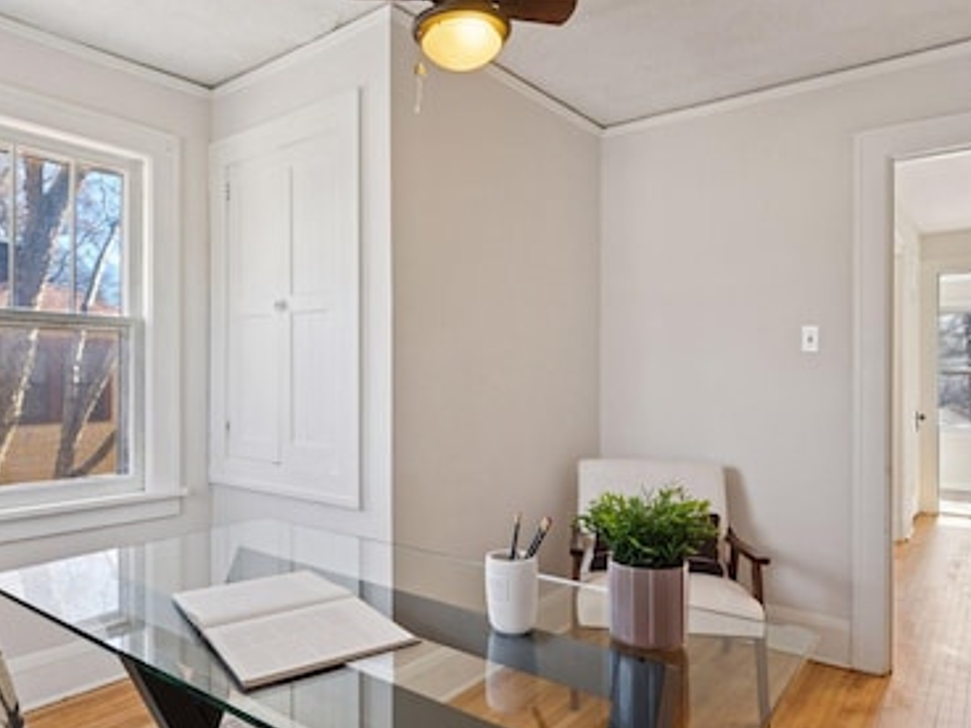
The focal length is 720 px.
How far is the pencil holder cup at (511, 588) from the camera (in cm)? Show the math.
Edge pixels: (503, 552), (503, 634)
Actual span ~ 16.4 cm
Apparent span = 634 - 552 = 82 px
Depth = focal length * actual span / apparent span = 720 * 16.4 / 82 = 144.0 cm
